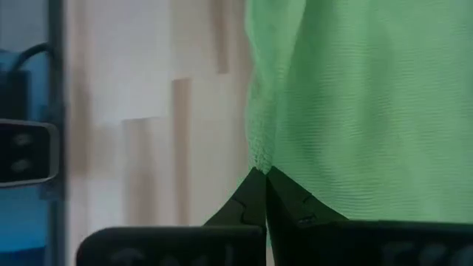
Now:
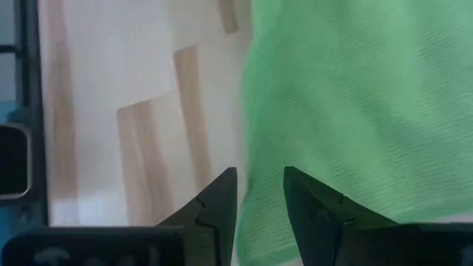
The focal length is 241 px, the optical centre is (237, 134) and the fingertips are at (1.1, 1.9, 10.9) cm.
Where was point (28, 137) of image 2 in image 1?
[52, 133]
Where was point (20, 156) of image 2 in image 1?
[46, 148]
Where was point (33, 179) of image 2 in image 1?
[58, 166]
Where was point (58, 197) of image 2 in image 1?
[74, 174]
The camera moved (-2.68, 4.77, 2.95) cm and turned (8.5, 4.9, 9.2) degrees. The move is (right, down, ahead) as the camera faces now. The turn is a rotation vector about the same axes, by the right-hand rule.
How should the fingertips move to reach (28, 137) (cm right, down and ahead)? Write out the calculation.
In image 1: (52, 133)
Lens distortion: small
Corrected for the turn = (52, 133) rotated by (-8.5, -4.9, -9.2) degrees = (18, 205)
Shift in y = 205 - 137 = 68 px
Pixels from centre = 205 - 134 = 71 px
Depth = (focal length * move down - pixels from centre * move ahead) / shift = (241 * 4.77 - 71 * 2.95) / 68 = (1149.57 - 209.45) / 68 = 940.12 / 68 = 13.8 cm
Right of the camera = (x - centre x) * depth / focal length = (28 - 237) * 13.8 / 241 = -12.0 cm
Down from the camera = (y - centre y) * depth / focal length = (137 - 134) * 13.8 / 241 = 0.2 cm
Offset = (right, down, depth) - fingertips = (-12.0, 0.2, 13.8) - (1.1, 1.9, 10.9) = (-13.1, -1.7, 2.9) cm
Between the fingers? no
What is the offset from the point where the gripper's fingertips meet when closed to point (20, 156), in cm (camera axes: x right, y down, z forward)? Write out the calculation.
In image 1: (46, 148)
Lens distortion: small
Corrected for the turn = (46, 148) rotated by (-8.5, -4.9, -9.2) degrees = (12, 223)
Shift in y = 223 - 156 = 67 px
Pixels from centre = 223 - 134 = 89 px
Depth = (focal length * move down - pixels from centre * move ahead) / shift = (241 * 4.77 - 89 * 2.95) / 67 = (1149.57 - 262.55) / 67 = 887.02 / 67 = 13.2 cm
Right of the camera = (x - centre x) * depth / focal length = (20 - 237) * 13.2 / 241 = -11.9 cm
Down from the camera = (y - centre y) * depth / focal length = (156 - 134) * 13.2 / 241 = 1.2 cm
Offset = (right, down, depth) - fingertips = (-11.9, 1.2, 13.2) - (1.1, 1.9, 10.9) = (-13.0, -0.7, 2.3) cm
Between the fingers? no
